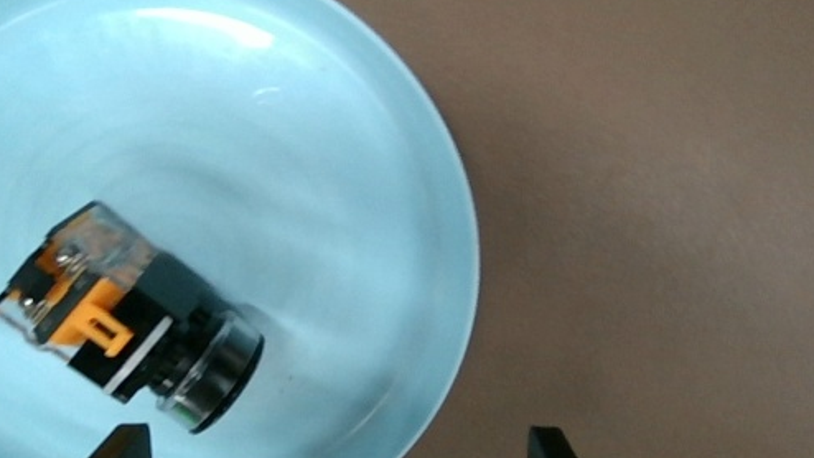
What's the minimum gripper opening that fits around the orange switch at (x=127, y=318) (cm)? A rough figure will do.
Something like 4 centimetres.
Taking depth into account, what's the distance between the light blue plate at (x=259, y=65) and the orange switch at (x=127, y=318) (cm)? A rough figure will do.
~8 centimetres
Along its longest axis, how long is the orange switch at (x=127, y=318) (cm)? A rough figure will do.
Around 7 centimetres, longest side.
